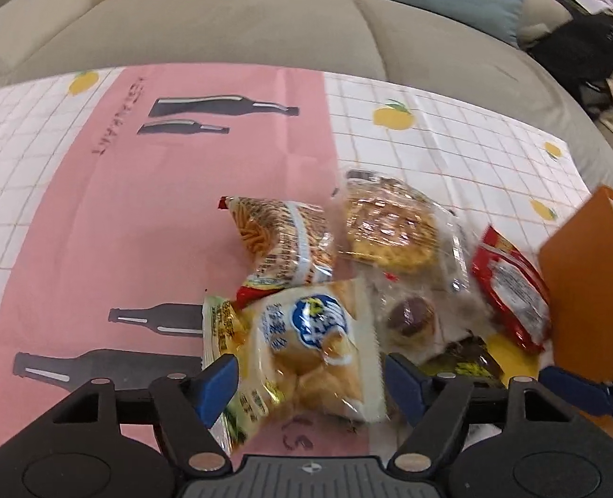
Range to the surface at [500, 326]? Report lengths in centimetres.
26.9 centimetres
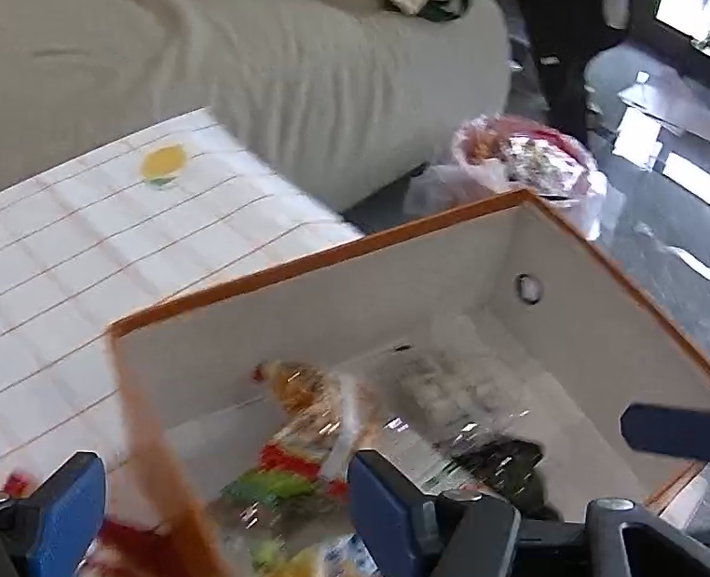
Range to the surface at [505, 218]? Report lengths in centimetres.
47.1 centimetres
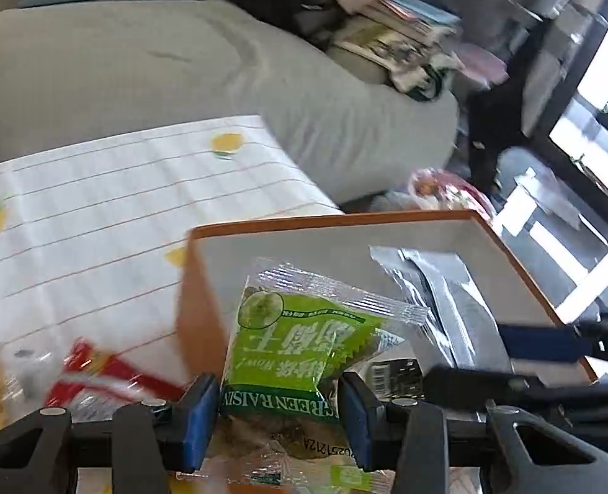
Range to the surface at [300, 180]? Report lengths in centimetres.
59.8 centimetres
